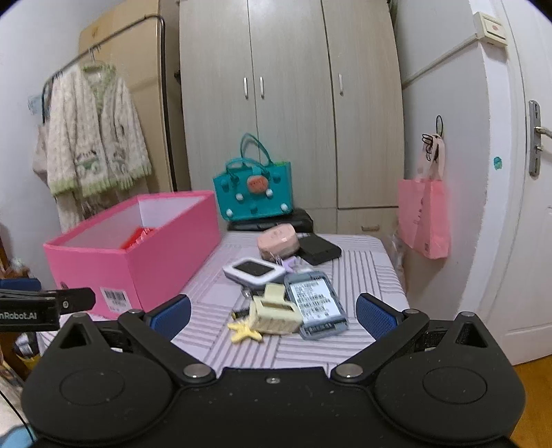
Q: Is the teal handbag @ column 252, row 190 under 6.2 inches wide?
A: No.
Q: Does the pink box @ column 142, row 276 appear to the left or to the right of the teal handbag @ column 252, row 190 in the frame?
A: Left.
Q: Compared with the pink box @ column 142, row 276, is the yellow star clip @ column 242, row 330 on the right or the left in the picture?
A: Right.
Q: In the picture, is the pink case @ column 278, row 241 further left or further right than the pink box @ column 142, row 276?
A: Right.
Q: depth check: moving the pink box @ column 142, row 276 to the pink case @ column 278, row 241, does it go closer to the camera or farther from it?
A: Farther.
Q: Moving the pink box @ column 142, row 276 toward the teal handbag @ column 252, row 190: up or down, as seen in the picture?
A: Up.
